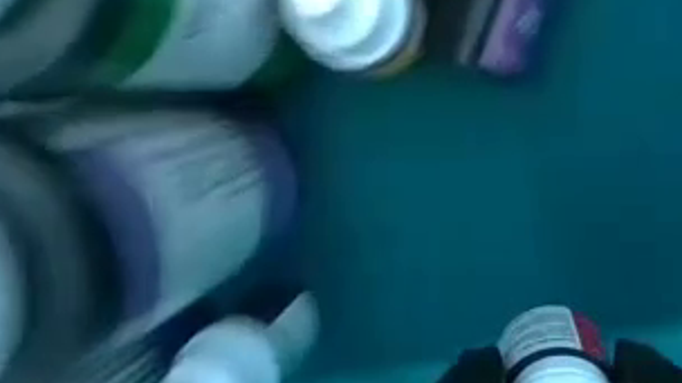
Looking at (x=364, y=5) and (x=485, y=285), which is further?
(x=485, y=285)

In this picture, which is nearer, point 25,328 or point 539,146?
point 25,328

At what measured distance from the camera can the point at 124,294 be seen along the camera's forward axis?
0.10m

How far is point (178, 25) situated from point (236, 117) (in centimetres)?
3.4

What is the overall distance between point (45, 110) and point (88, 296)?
2.6 cm

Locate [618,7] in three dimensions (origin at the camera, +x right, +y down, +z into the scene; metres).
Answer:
(0.050, -0.033, 0.125)

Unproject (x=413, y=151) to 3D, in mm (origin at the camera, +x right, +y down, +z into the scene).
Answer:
(14, -8, 140)

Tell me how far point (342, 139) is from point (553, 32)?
0.04m

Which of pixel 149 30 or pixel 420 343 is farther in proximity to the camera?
pixel 420 343

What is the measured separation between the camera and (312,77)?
0.14 meters

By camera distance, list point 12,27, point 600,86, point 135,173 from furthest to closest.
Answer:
point 600,86 → point 135,173 → point 12,27

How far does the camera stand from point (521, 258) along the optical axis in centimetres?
13.8

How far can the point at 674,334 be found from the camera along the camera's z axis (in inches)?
5.19

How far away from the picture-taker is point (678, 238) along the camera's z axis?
128mm

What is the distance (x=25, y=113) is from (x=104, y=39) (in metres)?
0.01

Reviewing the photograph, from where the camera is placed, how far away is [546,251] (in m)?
0.14

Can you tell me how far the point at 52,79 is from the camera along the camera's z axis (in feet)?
0.31

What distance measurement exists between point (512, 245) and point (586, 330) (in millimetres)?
37

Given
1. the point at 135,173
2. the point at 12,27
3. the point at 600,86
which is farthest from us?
the point at 600,86

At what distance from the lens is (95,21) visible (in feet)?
0.30

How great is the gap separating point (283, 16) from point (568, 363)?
0.07 metres

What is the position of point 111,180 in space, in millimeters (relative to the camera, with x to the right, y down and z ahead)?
(-29, -1, 101)

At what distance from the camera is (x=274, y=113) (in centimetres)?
14.7
